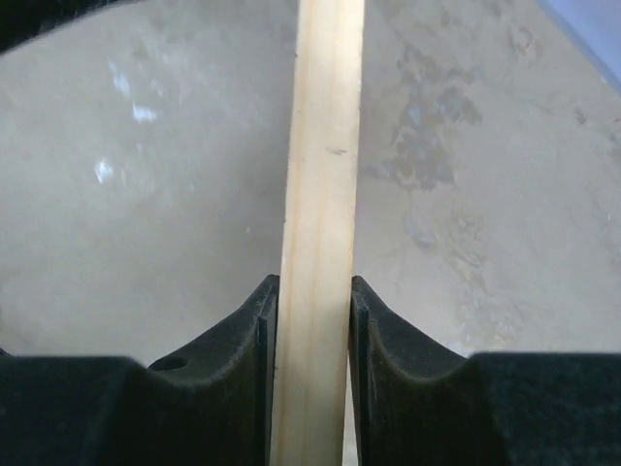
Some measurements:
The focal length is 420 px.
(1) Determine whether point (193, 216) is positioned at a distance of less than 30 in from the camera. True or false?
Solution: true
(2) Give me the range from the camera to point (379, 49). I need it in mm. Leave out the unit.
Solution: 487
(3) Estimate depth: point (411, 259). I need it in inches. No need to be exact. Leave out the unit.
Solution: 19
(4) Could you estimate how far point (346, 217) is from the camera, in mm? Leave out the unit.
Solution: 116
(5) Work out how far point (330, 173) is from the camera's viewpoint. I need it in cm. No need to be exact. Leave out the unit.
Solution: 12
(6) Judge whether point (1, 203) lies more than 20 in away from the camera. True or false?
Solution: false
